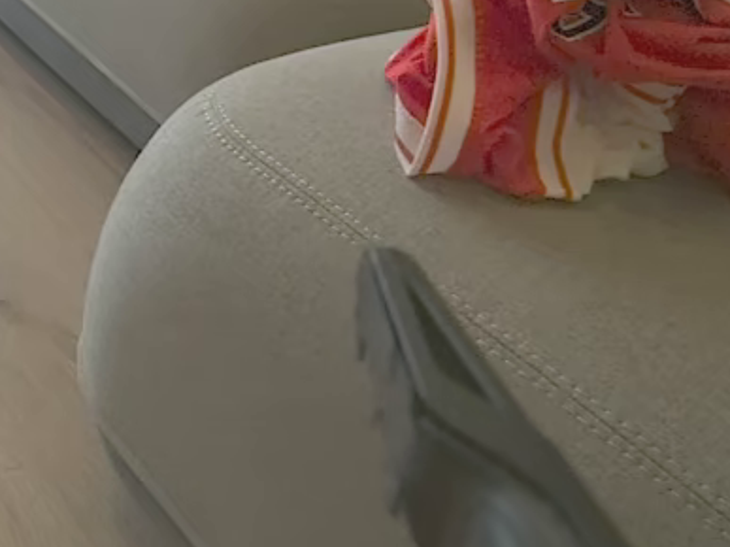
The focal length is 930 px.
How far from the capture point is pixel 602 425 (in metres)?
0.416

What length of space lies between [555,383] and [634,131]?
5.98 inches

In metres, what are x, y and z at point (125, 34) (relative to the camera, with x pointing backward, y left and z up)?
(-0.928, 0.249, 0.249)

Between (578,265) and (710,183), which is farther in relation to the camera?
(710,183)

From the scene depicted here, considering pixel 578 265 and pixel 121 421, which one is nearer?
pixel 578 265

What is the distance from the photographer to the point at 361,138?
1.667 ft

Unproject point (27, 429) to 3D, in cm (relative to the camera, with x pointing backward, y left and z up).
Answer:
(-72.1, 26.8, -12.5)

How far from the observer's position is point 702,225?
0.504m

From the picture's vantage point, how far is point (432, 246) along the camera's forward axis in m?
0.462

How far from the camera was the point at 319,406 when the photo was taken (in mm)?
477

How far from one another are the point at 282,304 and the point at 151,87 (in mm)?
518

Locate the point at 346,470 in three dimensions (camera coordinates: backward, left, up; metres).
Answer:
(-0.474, 0.011, -0.096)

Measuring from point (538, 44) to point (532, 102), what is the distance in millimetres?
31

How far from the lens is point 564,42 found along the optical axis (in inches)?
17.31

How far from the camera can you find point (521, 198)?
48.7cm

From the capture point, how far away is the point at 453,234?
1.529 ft

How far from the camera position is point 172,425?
1.816 ft

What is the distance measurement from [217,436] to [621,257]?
23.4 centimetres

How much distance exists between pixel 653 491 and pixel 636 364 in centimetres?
5.4
